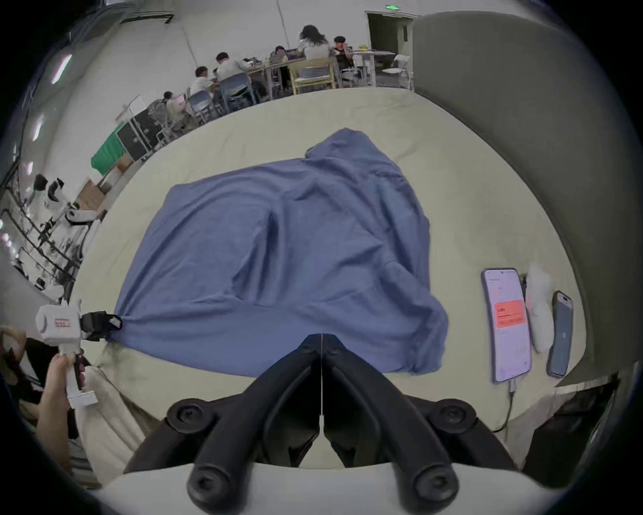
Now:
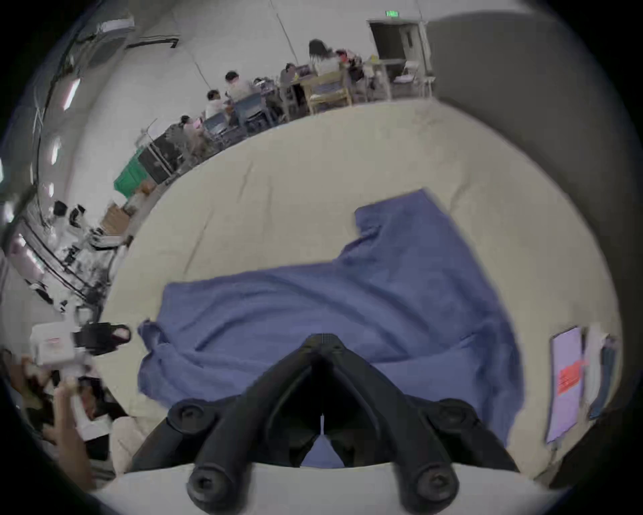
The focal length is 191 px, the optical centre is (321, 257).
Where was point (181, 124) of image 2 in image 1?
[164, 100]
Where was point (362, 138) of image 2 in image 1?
[332, 115]
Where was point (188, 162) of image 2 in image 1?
[167, 138]
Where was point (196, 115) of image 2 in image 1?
[180, 91]
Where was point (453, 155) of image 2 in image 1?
[410, 130]
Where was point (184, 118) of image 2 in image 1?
[167, 94]
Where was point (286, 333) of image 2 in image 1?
[246, 250]
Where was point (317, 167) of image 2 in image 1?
[289, 135]
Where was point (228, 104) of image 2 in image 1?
[214, 81]
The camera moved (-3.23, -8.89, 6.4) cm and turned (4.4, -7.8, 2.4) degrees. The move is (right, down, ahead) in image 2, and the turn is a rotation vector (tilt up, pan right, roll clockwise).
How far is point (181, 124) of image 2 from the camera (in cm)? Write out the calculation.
Match in image 1: (164, 100)
Lens distortion: too large to triangulate
Estimated depth ≈ 235.1 cm
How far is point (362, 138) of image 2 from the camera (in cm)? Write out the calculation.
Match in image 1: (332, 115)
Lens distortion: too large to triangulate
Estimated depth ≈ 52.5 cm
